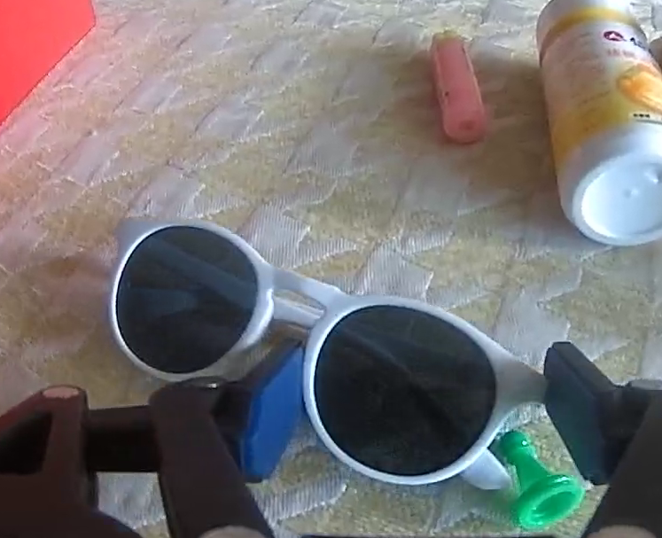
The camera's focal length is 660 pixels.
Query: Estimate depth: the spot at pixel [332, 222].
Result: approx. 8.4 inches
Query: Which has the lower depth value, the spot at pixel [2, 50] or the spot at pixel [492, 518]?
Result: the spot at pixel [492, 518]
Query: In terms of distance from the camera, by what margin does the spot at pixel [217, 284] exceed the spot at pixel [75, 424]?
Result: approx. 3.0 inches
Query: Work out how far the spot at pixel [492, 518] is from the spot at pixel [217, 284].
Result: approx. 3.4 inches
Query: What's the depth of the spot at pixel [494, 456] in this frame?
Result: approx. 5.7 inches
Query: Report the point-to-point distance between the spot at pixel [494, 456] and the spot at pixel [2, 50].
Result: approx. 9.8 inches
